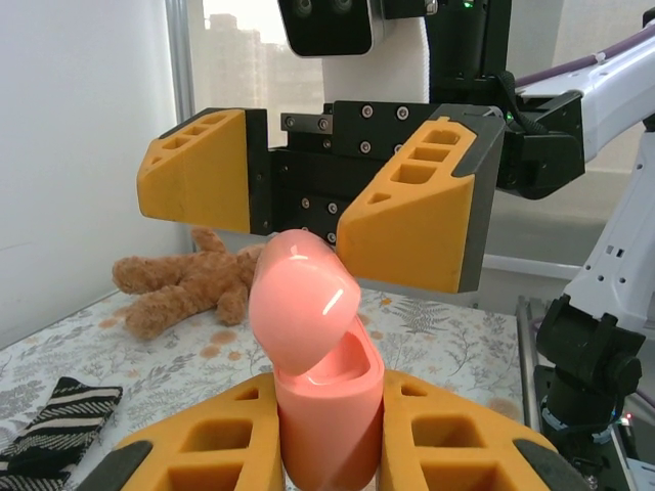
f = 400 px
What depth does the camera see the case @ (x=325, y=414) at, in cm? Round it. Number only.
7
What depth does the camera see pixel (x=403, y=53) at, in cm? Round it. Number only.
17
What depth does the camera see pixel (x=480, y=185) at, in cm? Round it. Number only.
11
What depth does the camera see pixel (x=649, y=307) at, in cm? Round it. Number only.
38
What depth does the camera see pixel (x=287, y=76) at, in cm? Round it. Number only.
84
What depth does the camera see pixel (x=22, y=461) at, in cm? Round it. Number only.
39
